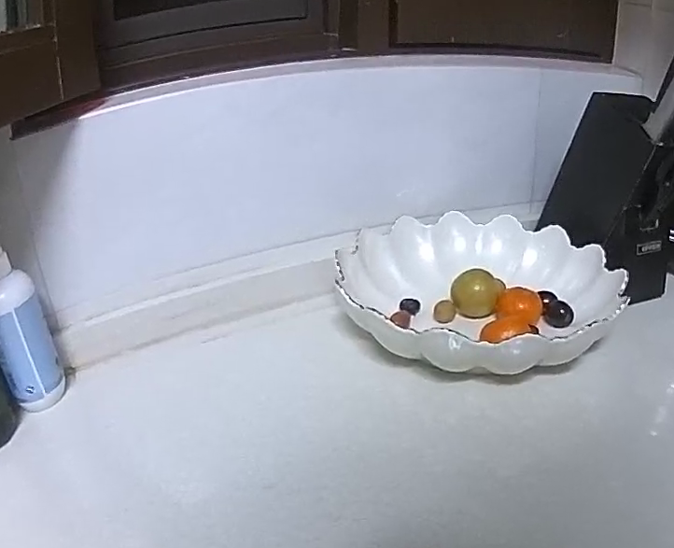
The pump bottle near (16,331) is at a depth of 47.1 cm.
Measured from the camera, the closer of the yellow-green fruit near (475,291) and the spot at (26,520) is the spot at (26,520).
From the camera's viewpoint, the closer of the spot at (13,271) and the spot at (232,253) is the spot at (13,271).
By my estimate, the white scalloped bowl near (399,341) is 47.0 cm from the camera.
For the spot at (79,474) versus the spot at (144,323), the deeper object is the spot at (144,323).
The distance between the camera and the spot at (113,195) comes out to 53.8 cm.
